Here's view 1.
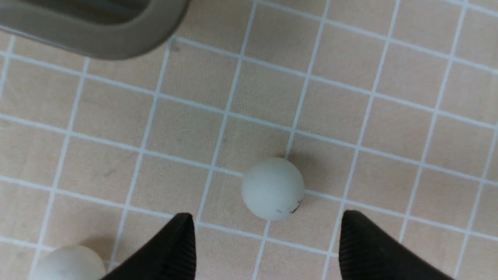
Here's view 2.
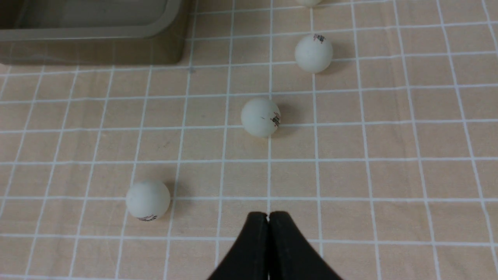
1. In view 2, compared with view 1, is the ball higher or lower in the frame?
higher
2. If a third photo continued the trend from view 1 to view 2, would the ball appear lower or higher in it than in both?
higher
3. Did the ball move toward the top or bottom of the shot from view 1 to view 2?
top
